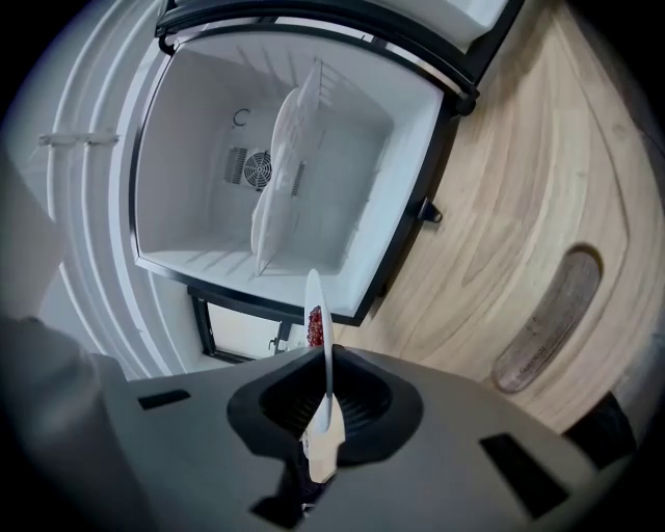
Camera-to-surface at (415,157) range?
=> 17.3 cm.
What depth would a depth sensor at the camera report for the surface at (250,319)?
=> 127.8 cm.
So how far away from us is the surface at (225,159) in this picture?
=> 30.1 cm.
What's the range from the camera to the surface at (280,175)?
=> 20.3 cm.
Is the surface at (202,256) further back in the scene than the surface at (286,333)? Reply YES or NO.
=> NO.
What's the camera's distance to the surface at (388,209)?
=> 22.2 cm.
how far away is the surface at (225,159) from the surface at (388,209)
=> 40.1 cm.
